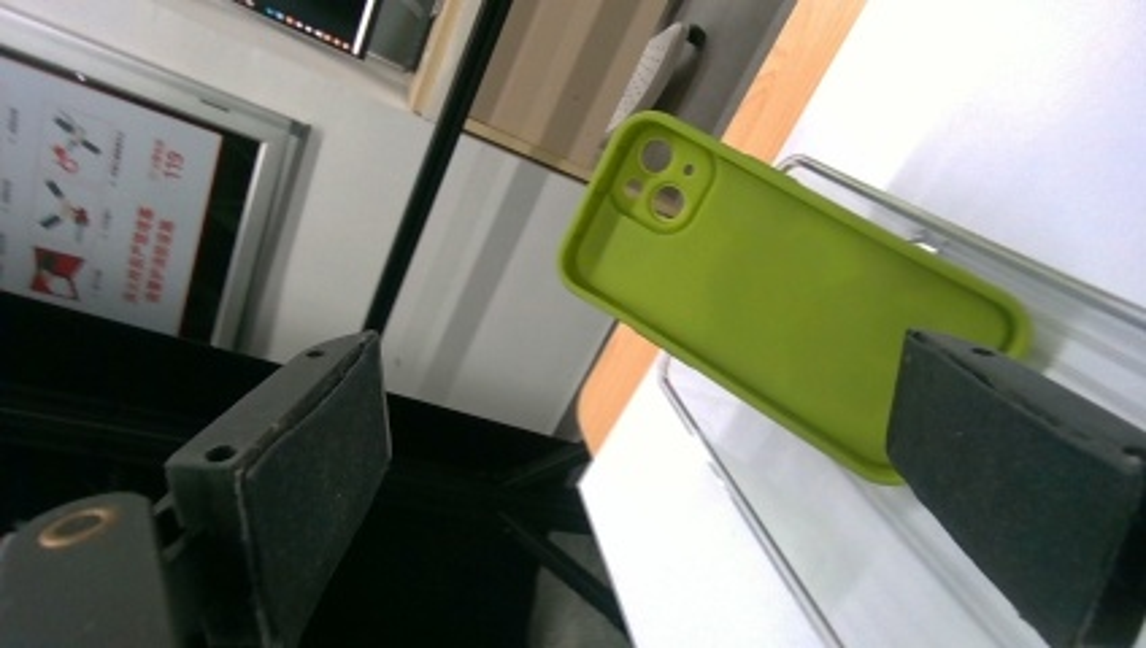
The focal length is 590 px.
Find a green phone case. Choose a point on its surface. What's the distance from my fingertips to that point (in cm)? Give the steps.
Where the fingertips would meet: at (624, 362), depth ≈ 11.4 cm
Green phone case: at (768, 287), depth ≈ 21.3 cm
Forward = object depth − fingertip depth = 21.3 − 11.4 = 9.9 cm
Right of the fingertips ≈ 6.1 cm
Down from the fingertips ≈ -2.1 cm
Total distance = √(forward² + right² + down²) = √(9.9² + 6.1² + (-2.1)²) = 11.8 cm
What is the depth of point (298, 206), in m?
1.23
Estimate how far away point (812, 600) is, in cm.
23.3
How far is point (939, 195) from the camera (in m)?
0.23
